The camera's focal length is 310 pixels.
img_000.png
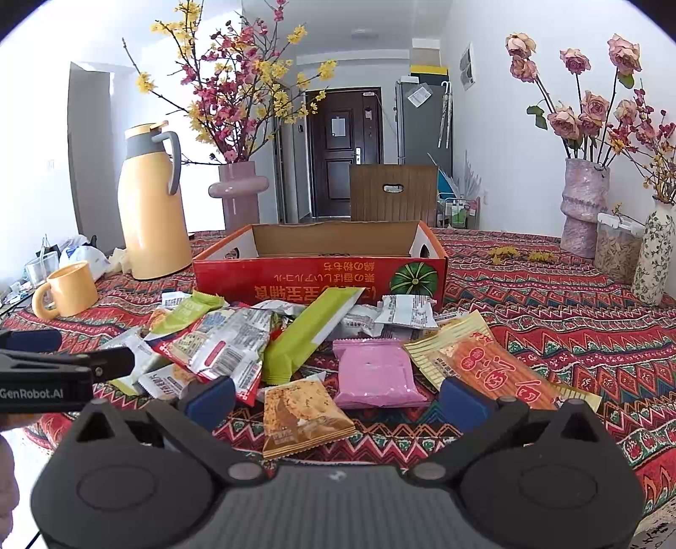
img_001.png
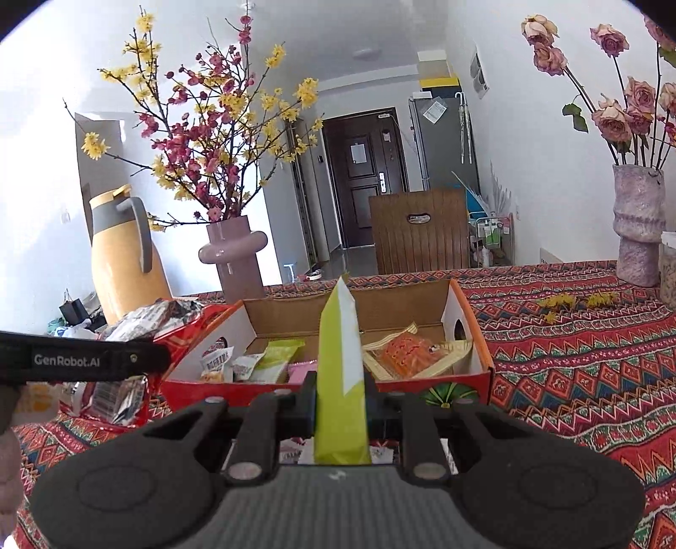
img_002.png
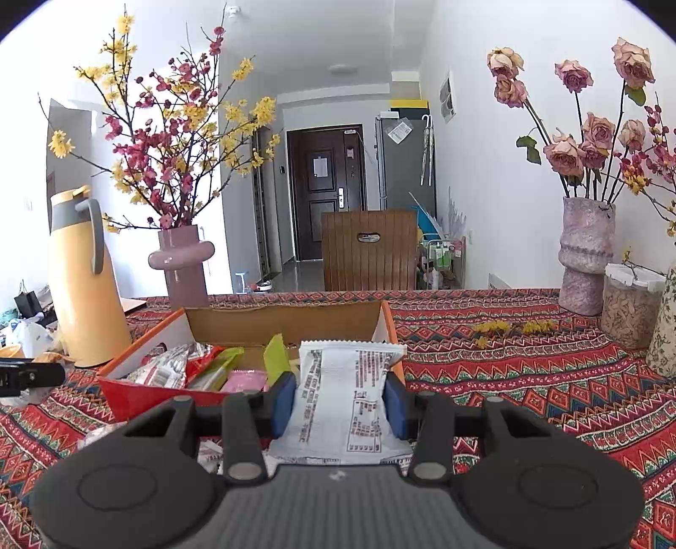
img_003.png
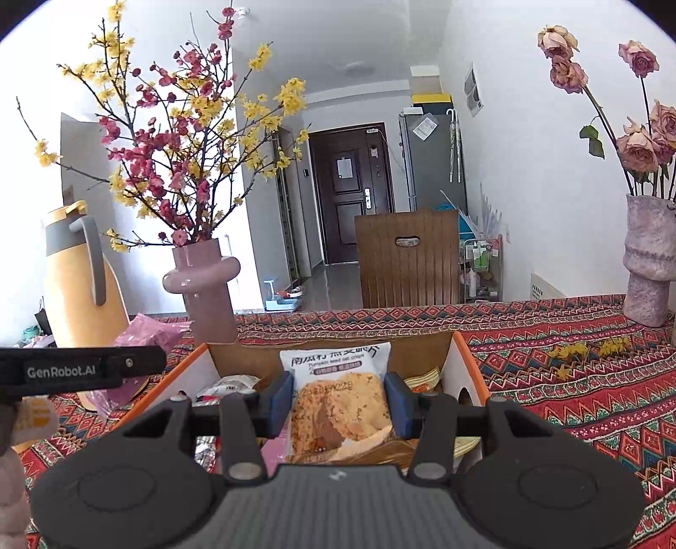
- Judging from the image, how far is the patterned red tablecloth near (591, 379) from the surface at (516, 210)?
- Around 145.2 cm.
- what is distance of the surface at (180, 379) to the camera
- Around 33.2 cm.
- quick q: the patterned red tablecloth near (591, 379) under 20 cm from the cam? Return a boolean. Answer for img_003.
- False
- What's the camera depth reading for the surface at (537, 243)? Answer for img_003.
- Around 123.2 cm.
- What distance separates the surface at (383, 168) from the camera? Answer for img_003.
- Around 438.7 cm.
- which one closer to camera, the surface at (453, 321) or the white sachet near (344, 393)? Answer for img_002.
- The white sachet near (344, 393).
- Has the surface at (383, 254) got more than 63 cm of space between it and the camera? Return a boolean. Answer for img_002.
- True
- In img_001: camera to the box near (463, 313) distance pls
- Around 33.0 cm.
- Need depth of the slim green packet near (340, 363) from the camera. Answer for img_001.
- Around 12.0 cm.
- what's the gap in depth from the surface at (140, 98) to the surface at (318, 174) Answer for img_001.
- Around 377.3 cm.
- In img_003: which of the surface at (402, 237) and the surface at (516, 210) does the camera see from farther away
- The surface at (516, 210).
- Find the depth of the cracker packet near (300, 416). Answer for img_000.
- Around 20.0 cm.
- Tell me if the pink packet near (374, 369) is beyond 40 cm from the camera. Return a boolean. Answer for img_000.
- False
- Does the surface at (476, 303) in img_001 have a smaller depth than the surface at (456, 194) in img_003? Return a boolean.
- True
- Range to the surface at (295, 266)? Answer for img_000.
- Around 37.0 cm.
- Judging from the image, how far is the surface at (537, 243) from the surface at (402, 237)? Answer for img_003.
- Around 69.7 cm.
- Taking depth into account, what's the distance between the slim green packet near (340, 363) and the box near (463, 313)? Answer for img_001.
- Around 25.1 cm.
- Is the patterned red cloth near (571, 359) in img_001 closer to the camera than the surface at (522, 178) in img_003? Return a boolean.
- True
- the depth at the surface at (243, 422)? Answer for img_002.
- Around 7.5 cm.
